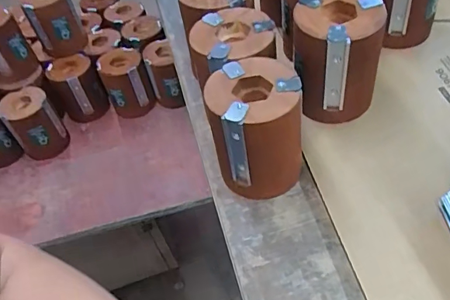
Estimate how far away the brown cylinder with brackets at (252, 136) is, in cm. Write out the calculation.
Endpoints: (253, 57), (253, 199)
Physical size ≈ 12.5 cm
Apparent size = 199 - 57 = 142 px
Focal length ≈ 450 px
Depth = focal length * physical size / apparent size = 450 * 12.5 / 142 = 39.6 cm
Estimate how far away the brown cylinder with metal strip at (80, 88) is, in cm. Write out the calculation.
Endpoints: (61, 57), (96, 120)
Physical size ≈ 13.0 cm
Apparent size = sqrt((96 - 61)^2 + (120 - 57)^2) = 72 px
Depth = focal length * physical size / apparent size = 450 * 13.0 / 72 = 81.2 cm
